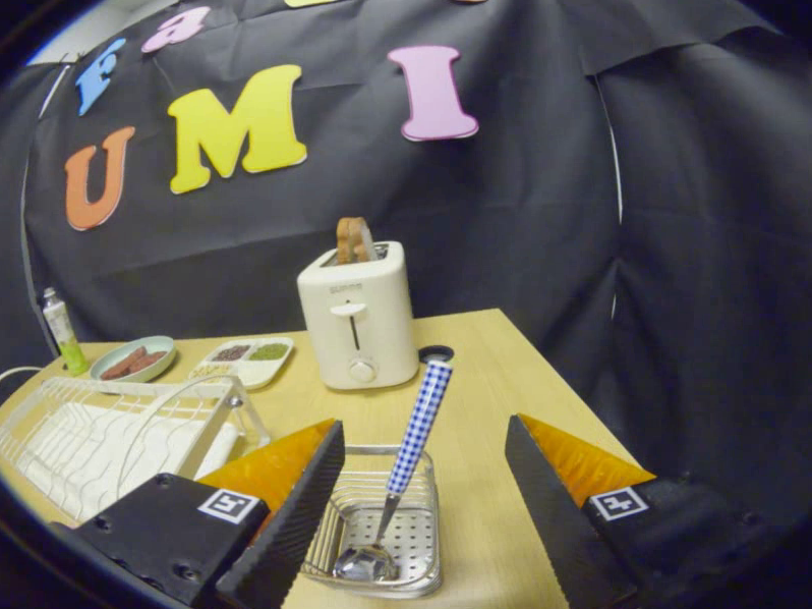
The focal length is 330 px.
(1) Which has the larger distance to the camera, the toaster or the spoon?
Solution: the toaster
(2) Can you estimate how far the spoon near [412, 446] is from the toaster near [358, 325]?
Solution: 22.7cm
(3) Please work out how wide the toaster is.
Solution: 12.4cm
